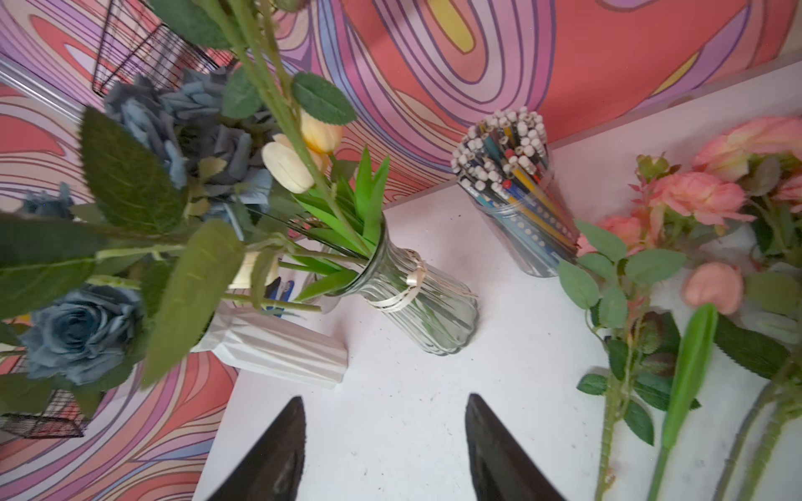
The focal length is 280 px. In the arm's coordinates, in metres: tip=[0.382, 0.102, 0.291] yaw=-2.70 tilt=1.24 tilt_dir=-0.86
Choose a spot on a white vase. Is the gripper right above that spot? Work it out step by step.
White vase: at (260, 343)
Where the gripper would land: (567, 467)
Error right in the image: about -0.325 m
Error up in the image: about 0.138 m
Image right, in the arm's axes = (cos(yaw), sin(yaw)) = (cos(-2.70), sin(-2.70)) = (-0.904, -0.427)
Image up, in the arm's axes = (-sin(yaw), cos(yaw)) = (0.427, -0.904)
Move = error right * image right + error up * image up = -0.325 * (-0.904, -0.427) + 0.138 * (0.427, -0.904) = (0.353, 0.014) m
Goal = tip + move = (0.382, 0.102) + (0.353, 0.014) = (0.735, 0.116) m
Length of the move = sqrt(0.353^2 + 0.014^2) = 0.353 m
Lined up (within 0.02 m)? 0.353 >= 0.02, so no
